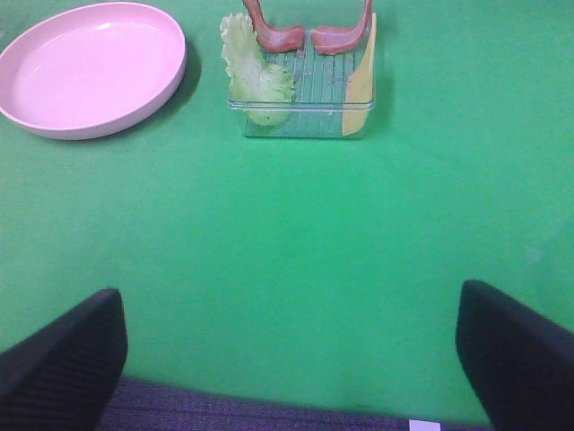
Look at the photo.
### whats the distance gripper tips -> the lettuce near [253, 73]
~36.9 cm

